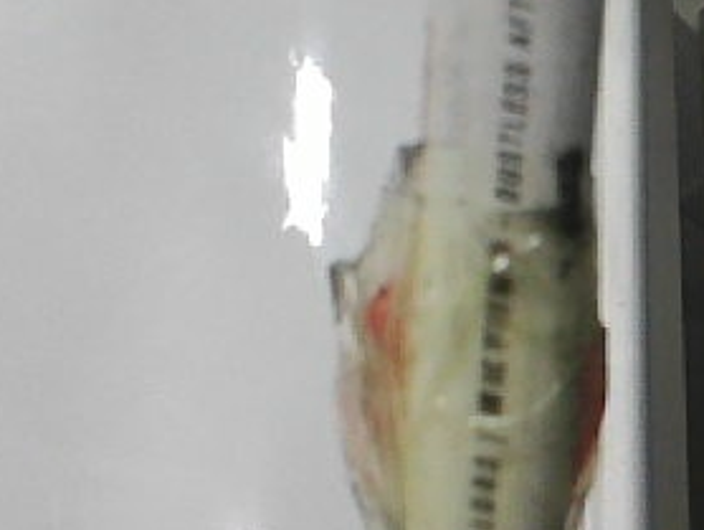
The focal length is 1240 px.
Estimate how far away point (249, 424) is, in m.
0.219
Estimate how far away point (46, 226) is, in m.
0.228
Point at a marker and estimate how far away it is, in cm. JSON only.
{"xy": [497, 376], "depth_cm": 10.1}
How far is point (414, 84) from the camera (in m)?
0.262
